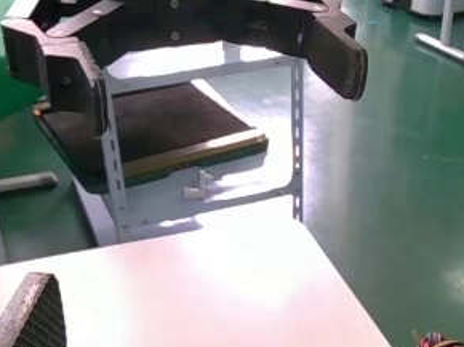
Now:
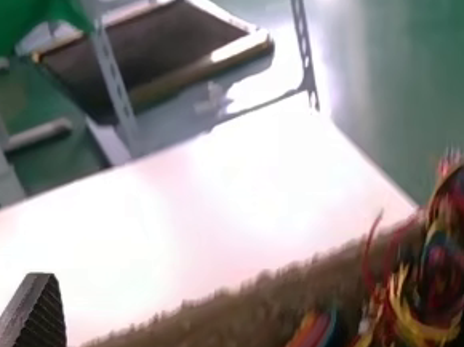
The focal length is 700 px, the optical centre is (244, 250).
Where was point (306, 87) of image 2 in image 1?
[293, 189]
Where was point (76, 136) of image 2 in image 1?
[60, 190]
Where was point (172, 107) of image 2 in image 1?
[162, 185]
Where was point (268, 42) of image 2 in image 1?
[262, 138]
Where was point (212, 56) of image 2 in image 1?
[208, 143]
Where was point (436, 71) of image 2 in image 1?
[415, 188]
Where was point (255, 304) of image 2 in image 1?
out of view
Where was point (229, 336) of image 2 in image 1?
out of view
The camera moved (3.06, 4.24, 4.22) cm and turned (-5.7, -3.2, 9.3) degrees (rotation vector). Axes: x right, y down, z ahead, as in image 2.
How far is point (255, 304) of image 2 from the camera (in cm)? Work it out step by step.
Match in image 1: out of view, so can't triangulate
Depth ≈ 40.9 cm
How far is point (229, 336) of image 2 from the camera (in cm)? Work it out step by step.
Match in image 1: out of view, so can't triangulate
Depth ≈ 41.0 cm
